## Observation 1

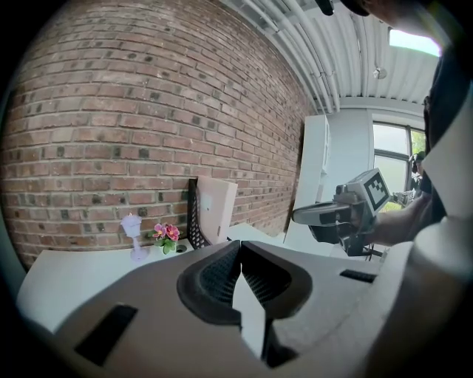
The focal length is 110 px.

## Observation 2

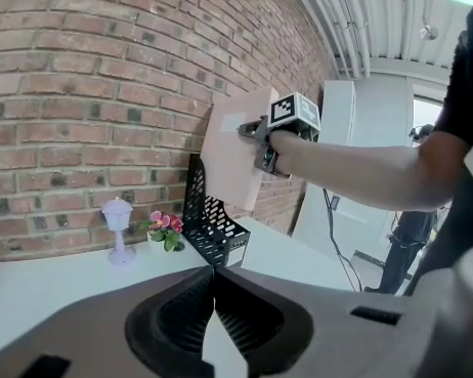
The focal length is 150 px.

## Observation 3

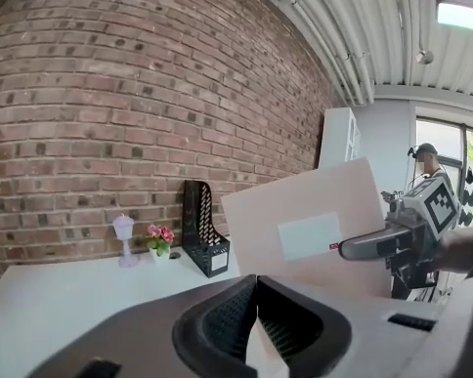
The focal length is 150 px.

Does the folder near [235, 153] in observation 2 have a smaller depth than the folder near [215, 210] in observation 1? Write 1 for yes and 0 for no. 0
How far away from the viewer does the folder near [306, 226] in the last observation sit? 18 cm
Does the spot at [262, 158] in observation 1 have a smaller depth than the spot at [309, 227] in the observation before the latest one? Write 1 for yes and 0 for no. 1
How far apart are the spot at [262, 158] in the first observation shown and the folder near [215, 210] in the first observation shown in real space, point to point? 59 cm
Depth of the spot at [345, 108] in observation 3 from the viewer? 113 cm
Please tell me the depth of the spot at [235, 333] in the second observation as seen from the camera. 7 cm
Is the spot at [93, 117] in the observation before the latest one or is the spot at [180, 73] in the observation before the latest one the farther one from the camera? The spot at [180, 73] in the observation before the latest one
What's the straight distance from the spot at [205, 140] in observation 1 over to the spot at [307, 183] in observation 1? 121 cm
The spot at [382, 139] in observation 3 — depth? 156 cm
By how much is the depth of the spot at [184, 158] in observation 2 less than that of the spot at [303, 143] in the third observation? 71 cm
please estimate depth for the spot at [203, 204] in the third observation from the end 43 cm
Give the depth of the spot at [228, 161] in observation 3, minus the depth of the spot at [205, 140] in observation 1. 27 cm
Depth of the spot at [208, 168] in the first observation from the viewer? 54 cm
